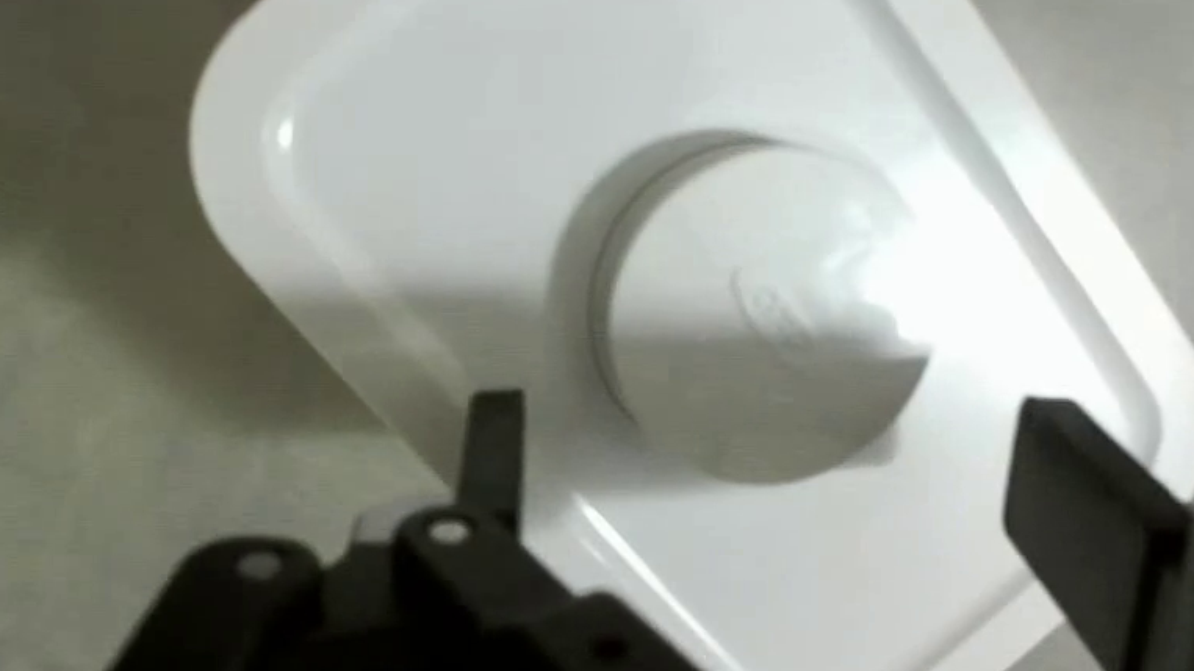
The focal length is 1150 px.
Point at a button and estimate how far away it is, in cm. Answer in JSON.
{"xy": [764, 304], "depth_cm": 16.3}
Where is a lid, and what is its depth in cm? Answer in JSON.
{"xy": [445, 99], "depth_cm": 16.1}
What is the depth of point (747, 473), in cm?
16.7
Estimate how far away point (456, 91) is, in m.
0.161
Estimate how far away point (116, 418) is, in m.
0.318
